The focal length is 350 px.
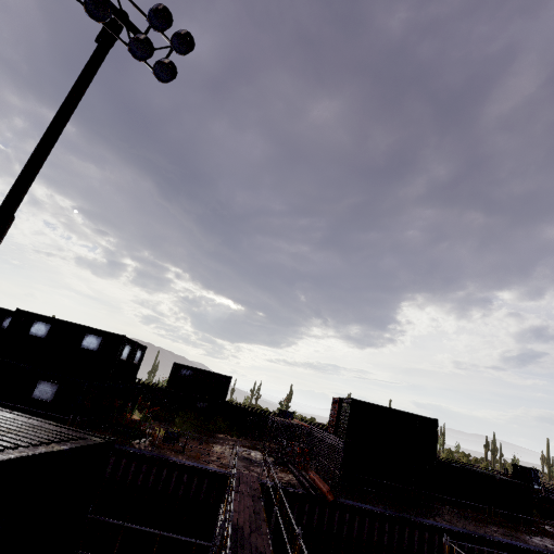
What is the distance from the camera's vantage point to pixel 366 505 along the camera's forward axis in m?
17.8

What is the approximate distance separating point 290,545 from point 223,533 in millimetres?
7833

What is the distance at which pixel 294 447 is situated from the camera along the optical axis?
2552cm

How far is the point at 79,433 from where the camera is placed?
5.44 metres

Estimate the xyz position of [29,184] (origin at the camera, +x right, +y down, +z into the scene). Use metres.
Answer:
(-4.79, -1.80, 6.83)

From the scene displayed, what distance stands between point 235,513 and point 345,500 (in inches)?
337

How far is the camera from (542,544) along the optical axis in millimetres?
18827

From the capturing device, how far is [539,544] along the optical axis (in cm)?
1869

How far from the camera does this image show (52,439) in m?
4.60

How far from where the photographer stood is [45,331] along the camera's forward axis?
1922 centimetres

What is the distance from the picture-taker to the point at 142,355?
23.8 m

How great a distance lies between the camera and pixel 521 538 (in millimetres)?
18861

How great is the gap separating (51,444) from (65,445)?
0.17m

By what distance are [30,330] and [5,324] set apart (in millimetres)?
3873

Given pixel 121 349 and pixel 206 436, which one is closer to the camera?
pixel 121 349

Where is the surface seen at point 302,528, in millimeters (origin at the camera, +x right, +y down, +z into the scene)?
(1230, 11874, 16530)

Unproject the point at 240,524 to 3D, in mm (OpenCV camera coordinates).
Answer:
(-1115, 7690, 10931)

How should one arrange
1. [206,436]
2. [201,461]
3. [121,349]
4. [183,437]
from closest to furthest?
[201,461]
[121,349]
[183,437]
[206,436]

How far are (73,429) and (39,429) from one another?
0.61 metres

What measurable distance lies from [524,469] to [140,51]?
35693mm

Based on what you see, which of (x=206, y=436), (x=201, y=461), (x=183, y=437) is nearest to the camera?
(x=201, y=461)

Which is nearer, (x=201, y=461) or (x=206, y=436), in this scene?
(x=201, y=461)
